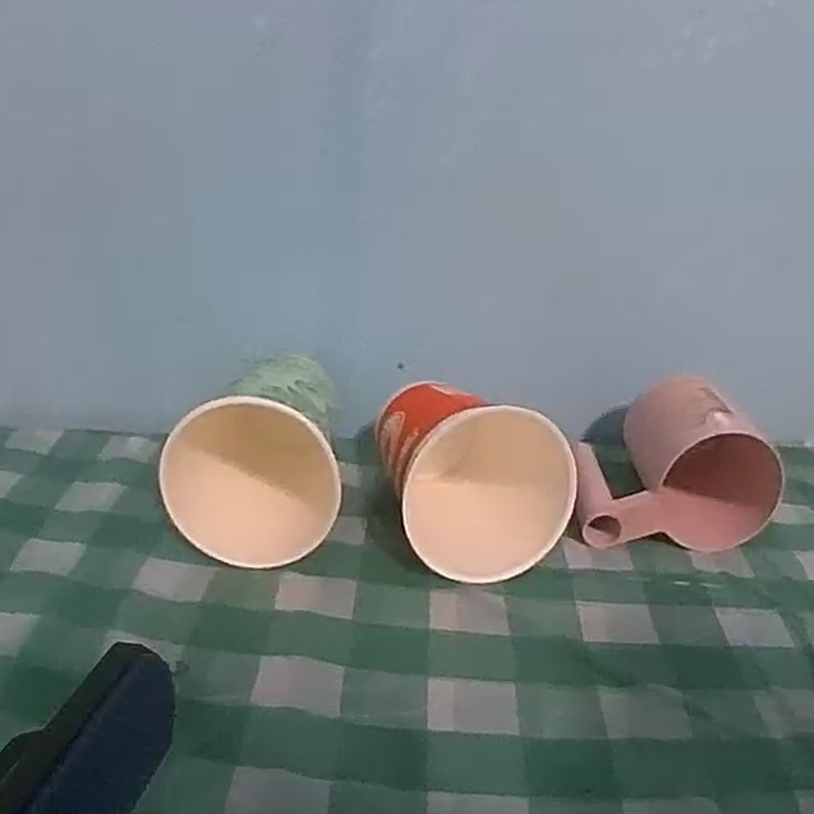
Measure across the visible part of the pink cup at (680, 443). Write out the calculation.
Real size ~ 10.2 cm
Endpoints: (680, 376), (680, 545)
Size in pixels = 545 - 376 = 169 px
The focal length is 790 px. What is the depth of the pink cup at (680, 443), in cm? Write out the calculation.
Distance from the camera = focal length * real size / size in pixels = 790 * 10.2 / 169 = 47.7 cm
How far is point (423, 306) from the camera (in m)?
0.485
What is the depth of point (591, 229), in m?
0.480
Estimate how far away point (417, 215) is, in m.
0.460
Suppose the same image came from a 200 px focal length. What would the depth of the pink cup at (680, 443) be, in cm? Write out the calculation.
Distance from the camera = focal length * real size / size in pixels = 200 * 10.2 / 169 = 12.1 cm
